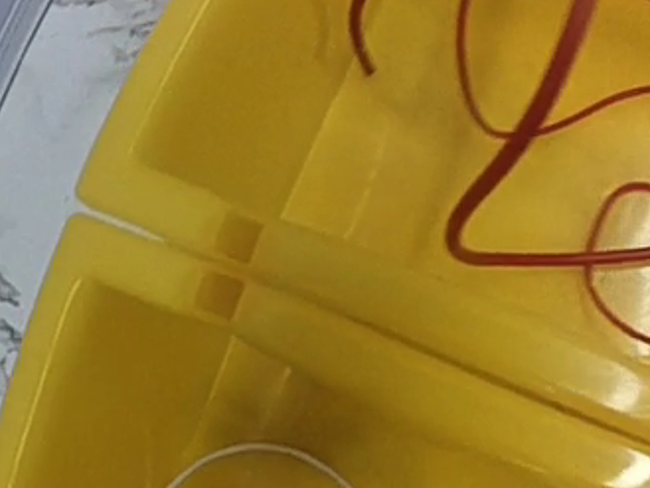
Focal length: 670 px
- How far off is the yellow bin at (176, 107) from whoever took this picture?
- 12 cm
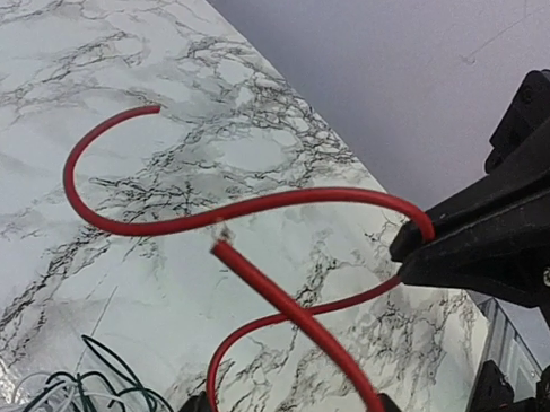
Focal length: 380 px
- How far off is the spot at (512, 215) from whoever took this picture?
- 9 cm
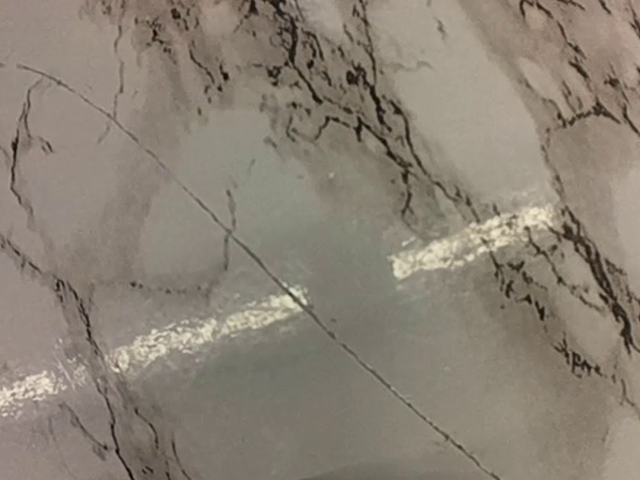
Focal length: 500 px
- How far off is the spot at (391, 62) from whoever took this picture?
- 10 cm
